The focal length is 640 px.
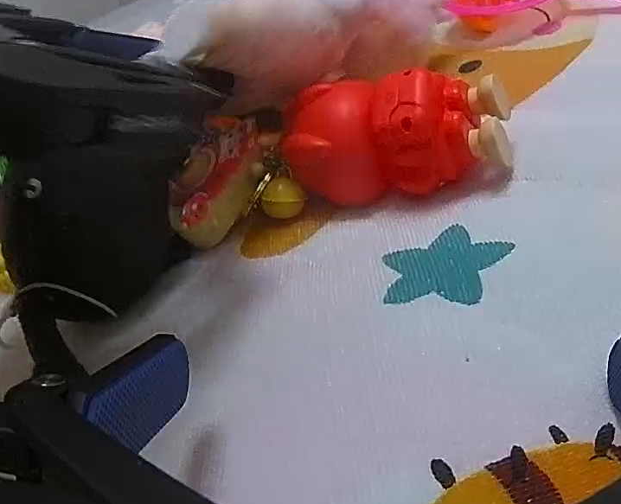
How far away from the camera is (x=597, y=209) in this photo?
0.636 ft

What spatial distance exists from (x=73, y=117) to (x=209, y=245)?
0.110 m

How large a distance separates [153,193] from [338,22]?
3.90 inches

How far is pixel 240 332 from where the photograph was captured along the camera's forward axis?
8.23 inches

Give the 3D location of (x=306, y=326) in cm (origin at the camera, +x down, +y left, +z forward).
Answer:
(2.3, 0.1, 20.0)

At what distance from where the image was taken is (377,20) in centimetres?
26.1

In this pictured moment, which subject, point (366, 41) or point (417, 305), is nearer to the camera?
point (417, 305)

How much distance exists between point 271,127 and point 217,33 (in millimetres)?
50

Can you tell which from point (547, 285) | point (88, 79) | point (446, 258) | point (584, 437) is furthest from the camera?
point (446, 258)

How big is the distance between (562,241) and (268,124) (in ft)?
0.414

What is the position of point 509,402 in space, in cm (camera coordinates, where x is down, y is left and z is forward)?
(3.7, -4.7, 14.7)

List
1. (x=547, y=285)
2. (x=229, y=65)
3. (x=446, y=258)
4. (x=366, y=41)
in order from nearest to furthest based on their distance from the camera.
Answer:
(x=547, y=285) < (x=446, y=258) < (x=229, y=65) < (x=366, y=41)

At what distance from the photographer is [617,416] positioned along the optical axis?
5.13 inches

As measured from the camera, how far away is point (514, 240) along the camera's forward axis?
19.8 centimetres

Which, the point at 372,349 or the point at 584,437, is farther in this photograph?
the point at 372,349

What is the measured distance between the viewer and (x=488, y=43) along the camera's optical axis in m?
0.360

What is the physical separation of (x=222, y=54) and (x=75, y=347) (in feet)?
0.406

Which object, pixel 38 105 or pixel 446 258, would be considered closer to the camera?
pixel 38 105

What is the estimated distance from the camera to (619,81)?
0.263 m

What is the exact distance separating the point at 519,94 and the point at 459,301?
0.146m

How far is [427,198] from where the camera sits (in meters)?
0.238

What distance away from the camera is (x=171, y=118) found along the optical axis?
178mm

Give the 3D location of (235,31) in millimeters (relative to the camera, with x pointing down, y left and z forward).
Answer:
(-78, 28, 221)
